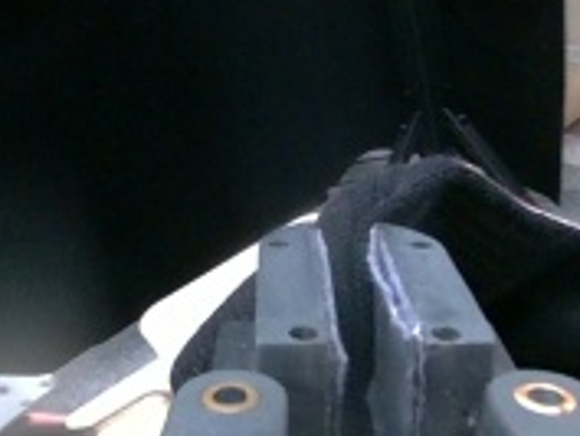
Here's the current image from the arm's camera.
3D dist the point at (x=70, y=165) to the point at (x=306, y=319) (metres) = 1.37
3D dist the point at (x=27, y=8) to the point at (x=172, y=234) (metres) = 0.55
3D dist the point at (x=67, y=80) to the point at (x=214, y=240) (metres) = 0.50
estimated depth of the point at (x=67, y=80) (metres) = 1.32
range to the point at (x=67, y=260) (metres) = 1.45
